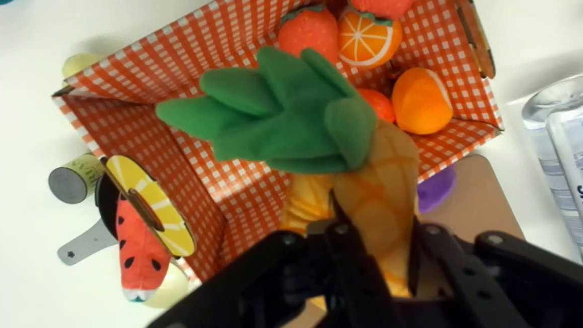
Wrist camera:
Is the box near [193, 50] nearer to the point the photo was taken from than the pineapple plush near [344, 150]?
No
